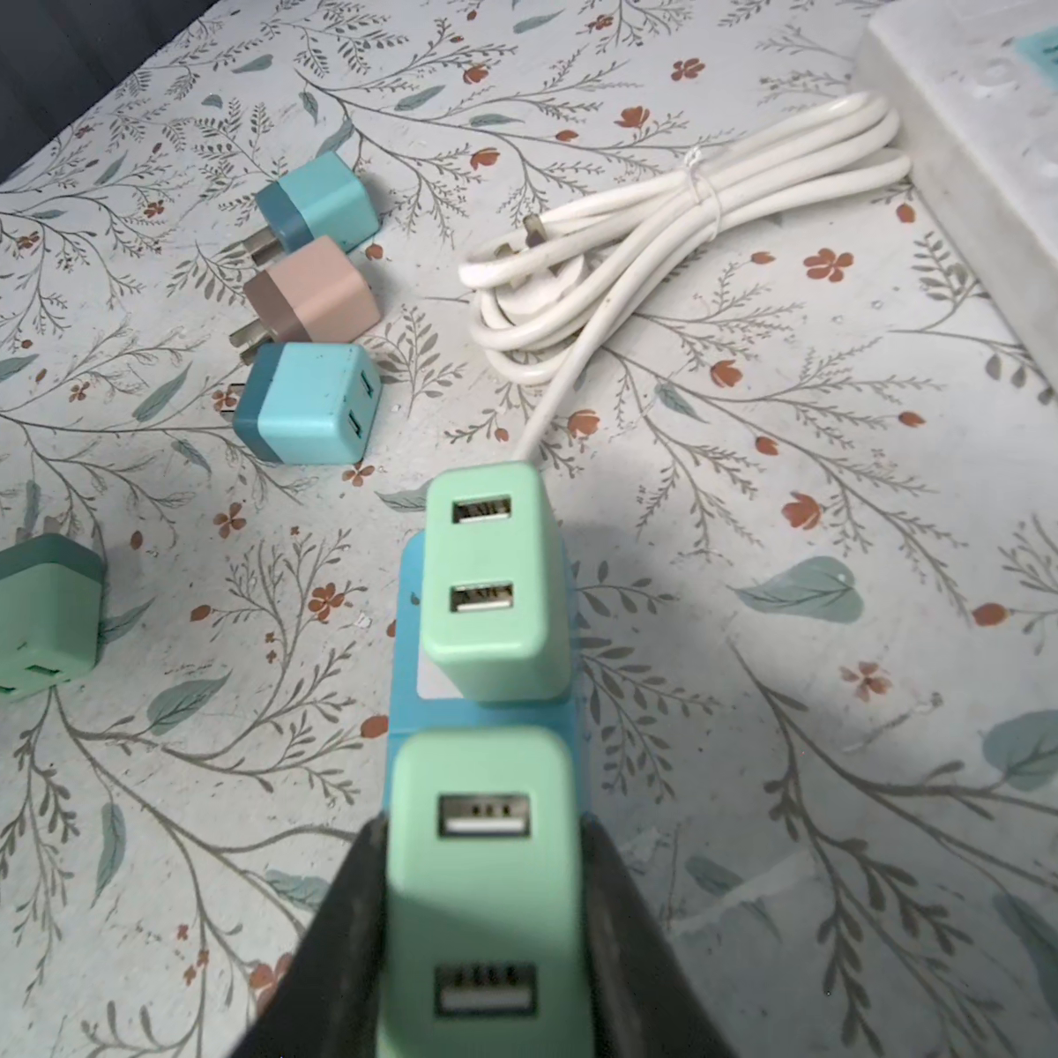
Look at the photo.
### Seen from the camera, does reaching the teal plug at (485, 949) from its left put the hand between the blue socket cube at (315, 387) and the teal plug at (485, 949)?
yes

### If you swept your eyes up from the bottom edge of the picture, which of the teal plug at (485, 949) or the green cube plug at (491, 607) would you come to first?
the teal plug

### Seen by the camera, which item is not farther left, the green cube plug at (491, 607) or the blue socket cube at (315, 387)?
the green cube plug

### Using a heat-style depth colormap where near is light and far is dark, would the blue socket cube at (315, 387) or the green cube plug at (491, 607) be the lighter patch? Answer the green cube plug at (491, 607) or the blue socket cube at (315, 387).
the green cube plug

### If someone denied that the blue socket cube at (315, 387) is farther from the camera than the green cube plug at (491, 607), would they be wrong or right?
wrong

